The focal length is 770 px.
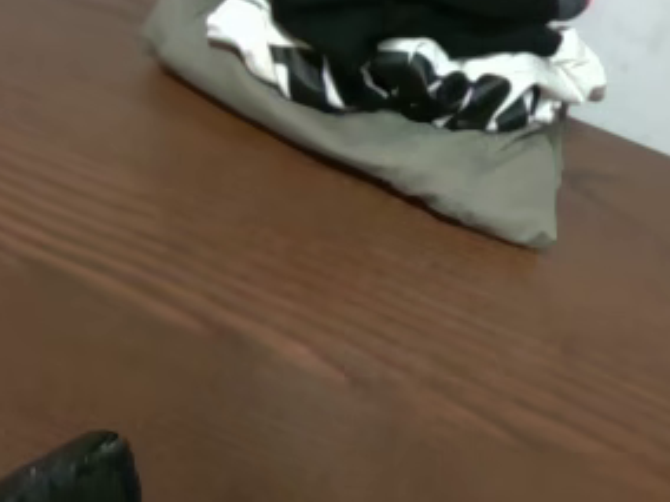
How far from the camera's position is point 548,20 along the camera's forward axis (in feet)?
1.491

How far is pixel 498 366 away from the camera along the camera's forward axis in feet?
1.162

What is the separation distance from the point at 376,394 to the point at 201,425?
0.230 feet

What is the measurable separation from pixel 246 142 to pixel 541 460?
0.791 ft

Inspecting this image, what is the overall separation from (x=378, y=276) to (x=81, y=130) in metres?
0.171

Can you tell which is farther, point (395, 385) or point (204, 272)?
point (204, 272)

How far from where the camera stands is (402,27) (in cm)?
41.7

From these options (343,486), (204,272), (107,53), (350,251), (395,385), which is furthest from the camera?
(107,53)

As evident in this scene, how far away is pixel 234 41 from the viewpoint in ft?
1.434

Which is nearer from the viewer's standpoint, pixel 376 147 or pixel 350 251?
pixel 350 251

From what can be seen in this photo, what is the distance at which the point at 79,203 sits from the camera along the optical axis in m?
0.380

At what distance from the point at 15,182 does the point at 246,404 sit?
0.521 feet

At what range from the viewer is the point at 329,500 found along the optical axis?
0.286 metres

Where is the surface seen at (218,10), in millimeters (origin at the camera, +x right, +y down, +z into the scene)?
(-64, -136, 446)

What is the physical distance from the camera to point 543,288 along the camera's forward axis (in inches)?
16.07

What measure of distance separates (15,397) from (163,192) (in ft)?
0.439

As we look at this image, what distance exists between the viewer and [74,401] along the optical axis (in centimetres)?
29.8

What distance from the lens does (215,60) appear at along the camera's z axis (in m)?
0.452

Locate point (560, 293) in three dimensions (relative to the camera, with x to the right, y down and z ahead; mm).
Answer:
(123, 24, 408)

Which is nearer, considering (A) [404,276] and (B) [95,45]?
(A) [404,276]

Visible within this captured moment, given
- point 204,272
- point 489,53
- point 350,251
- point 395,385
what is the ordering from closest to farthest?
point 395,385 < point 204,272 < point 350,251 < point 489,53

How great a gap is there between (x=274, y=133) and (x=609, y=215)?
220mm

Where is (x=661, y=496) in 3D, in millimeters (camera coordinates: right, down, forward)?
(139, 106, 313)
